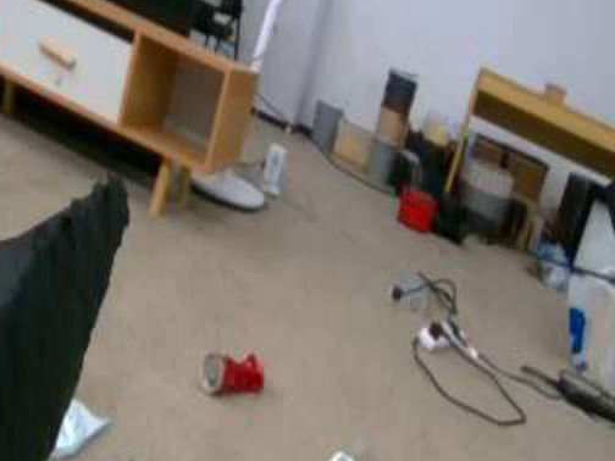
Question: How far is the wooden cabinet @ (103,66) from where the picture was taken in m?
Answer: Looks like 1.75 m.

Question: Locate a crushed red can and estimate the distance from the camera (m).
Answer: (232,371), 1.10 m

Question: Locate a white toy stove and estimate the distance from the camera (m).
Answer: No white toy stove in view, so I can't say.

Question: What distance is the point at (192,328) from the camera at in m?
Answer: It's about 1.26 m away.

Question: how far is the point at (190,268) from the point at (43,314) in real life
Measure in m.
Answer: Approximately 1.46 m.

